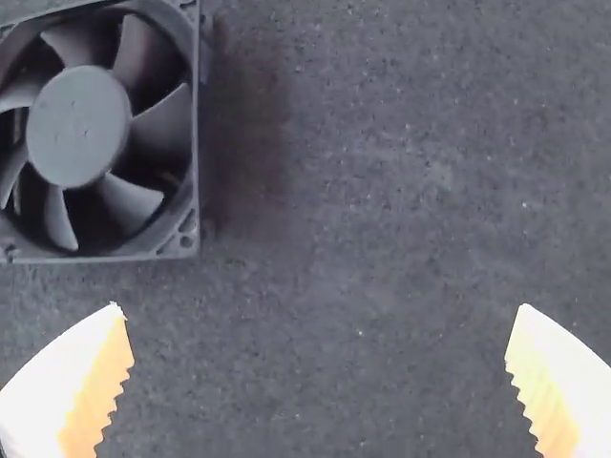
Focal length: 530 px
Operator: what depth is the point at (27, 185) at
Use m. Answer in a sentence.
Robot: I'd estimate 0.172 m.
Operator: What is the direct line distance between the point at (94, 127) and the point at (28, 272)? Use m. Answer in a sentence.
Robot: My estimate is 0.076 m.
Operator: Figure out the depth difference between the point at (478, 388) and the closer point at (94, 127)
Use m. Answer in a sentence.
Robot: The gap is 0.035 m.
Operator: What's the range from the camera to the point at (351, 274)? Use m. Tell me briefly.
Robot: 0.195 m or so.
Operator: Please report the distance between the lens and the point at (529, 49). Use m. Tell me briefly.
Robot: 0.188 m or so.
